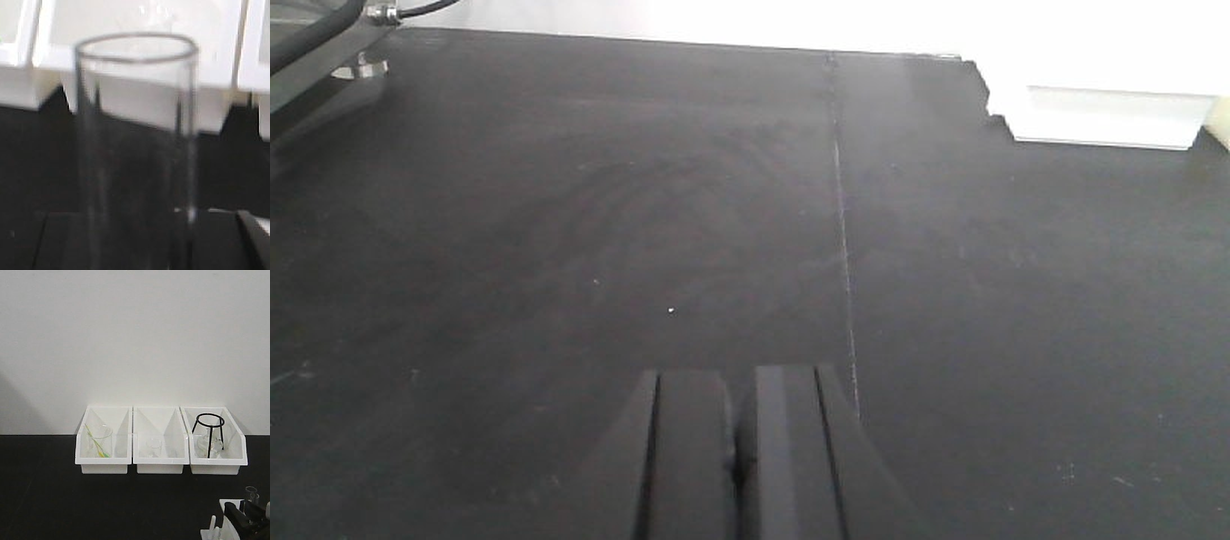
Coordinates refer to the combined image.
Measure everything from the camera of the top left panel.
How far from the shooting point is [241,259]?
0.097 meters

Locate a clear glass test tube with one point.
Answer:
(135, 180)

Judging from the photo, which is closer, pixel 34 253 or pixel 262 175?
pixel 34 253

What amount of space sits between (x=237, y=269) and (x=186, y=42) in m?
0.040

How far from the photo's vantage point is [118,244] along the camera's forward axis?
0.307 feet

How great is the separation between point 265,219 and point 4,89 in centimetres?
24.7

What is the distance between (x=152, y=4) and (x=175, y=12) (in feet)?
0.086

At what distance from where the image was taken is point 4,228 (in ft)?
1.150

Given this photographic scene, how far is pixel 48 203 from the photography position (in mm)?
366

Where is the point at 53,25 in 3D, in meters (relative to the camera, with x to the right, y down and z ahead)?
(-0.062, -0.084, 0.418)

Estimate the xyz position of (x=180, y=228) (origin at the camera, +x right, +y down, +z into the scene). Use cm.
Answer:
(0.8, 1.6, 9.6)

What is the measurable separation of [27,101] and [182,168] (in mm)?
389

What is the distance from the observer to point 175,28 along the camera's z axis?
582 millimetres

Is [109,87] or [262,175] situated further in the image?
[262,175]

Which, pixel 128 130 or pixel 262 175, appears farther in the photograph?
pixel 262 175

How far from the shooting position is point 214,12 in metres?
0.573

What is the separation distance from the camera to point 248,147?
15.73 inches

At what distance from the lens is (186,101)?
90 millimetres
